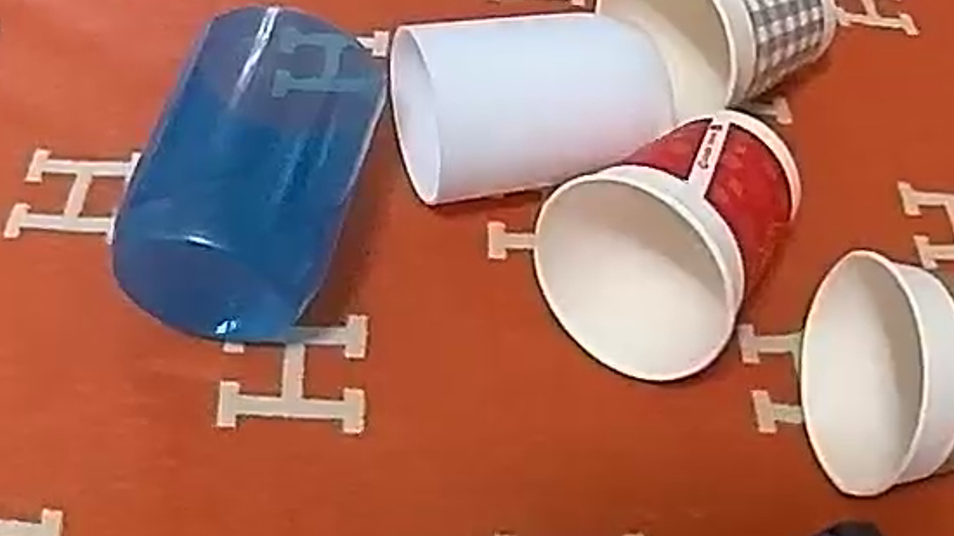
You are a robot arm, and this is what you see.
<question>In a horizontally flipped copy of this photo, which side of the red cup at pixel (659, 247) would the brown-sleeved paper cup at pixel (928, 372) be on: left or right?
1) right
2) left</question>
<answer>2</answer>
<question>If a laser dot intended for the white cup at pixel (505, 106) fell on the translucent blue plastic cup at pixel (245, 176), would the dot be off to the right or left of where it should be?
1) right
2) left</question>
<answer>2</answer>
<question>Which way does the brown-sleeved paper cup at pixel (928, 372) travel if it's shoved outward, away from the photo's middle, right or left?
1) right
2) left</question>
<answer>1</answer>
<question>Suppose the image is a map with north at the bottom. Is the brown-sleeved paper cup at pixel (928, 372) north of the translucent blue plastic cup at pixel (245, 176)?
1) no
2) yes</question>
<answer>2</answer>
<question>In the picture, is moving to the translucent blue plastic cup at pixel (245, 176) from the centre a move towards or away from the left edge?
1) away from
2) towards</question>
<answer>2</answer>
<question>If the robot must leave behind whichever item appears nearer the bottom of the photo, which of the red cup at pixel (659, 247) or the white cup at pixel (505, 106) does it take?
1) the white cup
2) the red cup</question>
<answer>1</answer>
